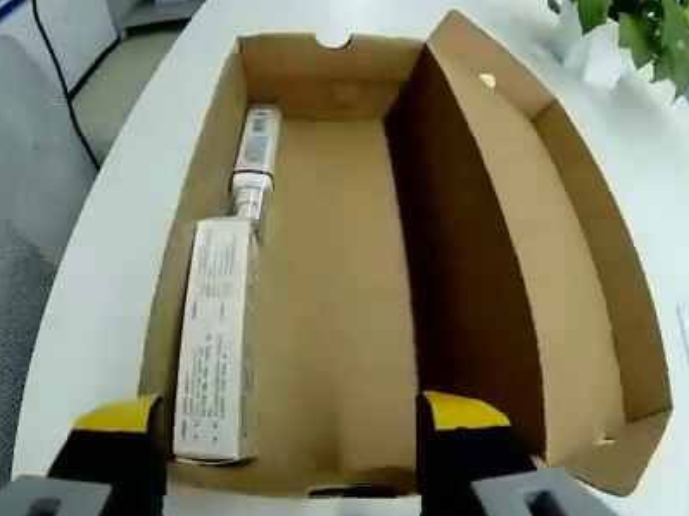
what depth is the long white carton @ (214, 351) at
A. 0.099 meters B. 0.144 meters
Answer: B
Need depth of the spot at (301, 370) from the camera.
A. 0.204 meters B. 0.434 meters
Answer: A
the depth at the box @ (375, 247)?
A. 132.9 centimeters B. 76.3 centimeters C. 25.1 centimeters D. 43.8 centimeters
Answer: C
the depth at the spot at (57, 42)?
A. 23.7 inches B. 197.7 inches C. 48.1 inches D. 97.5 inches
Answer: C
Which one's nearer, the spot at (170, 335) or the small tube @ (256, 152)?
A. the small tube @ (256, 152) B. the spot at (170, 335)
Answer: B
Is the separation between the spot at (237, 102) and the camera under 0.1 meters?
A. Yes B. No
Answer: B
